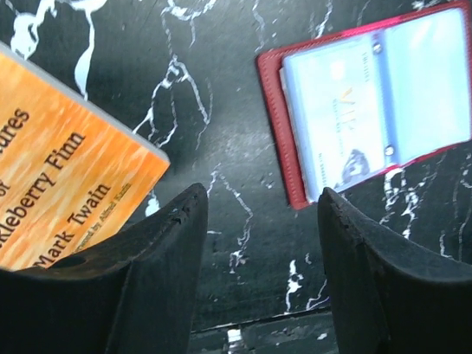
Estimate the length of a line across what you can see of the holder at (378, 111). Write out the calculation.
Real size ≈ 10.2 cm
Edges: (392, 17), (429, 156)
Size in pixels = sqrt((429 - 392)^2 + (156 - 17)^2) = 144 px
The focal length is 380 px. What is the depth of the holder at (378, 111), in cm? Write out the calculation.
Distance = focal length * real size / size in pixels = 380 * 10.2 / 144 = 26.9 cm
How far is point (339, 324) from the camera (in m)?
0.105
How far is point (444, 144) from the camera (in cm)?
27.2
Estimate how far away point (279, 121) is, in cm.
22.8
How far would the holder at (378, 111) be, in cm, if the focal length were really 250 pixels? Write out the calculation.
Distance = focal length * real size / size in pixels = 250 * 10.2 / 144 = 17.7 cm
